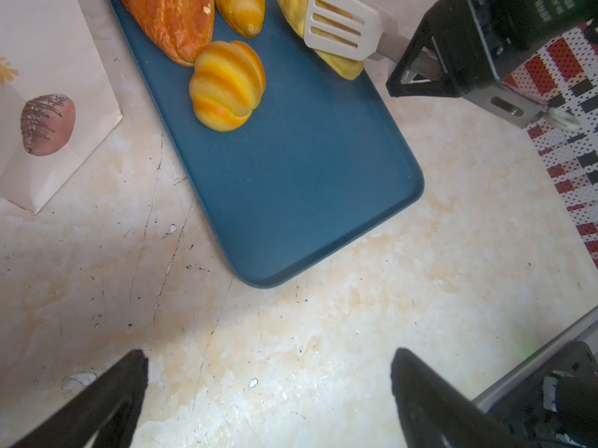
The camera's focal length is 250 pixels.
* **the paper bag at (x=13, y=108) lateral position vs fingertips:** Left 147 millimetres
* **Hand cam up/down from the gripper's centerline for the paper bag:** Up
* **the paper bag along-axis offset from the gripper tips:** 99 millimetres
